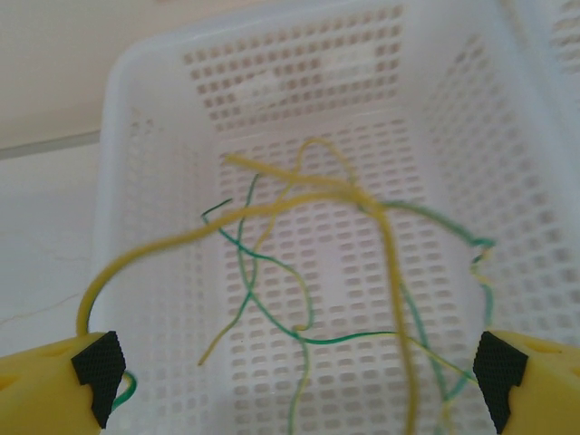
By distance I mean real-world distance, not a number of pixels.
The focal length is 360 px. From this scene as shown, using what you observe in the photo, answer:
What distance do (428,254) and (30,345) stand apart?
1.116 ft

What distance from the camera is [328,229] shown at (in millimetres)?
289

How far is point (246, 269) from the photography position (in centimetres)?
28.9

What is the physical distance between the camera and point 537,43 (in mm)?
206

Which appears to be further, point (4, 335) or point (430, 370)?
point (4, 335)

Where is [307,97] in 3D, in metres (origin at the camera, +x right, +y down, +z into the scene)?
(0.015, -0.102, 0.303)

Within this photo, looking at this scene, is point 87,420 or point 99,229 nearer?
point 87,420

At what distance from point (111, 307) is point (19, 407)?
0.145 m

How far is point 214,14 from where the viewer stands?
0.266m

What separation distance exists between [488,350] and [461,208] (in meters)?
0.189

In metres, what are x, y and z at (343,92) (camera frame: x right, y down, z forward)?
(0.045, -0.105, 0.301)

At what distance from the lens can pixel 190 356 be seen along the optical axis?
0.822 ft

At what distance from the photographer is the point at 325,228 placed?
11.40 inches

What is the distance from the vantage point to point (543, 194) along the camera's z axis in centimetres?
18.4

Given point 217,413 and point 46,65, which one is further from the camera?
point 46,65

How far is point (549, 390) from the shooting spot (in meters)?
0.068

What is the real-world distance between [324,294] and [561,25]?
0.860ft
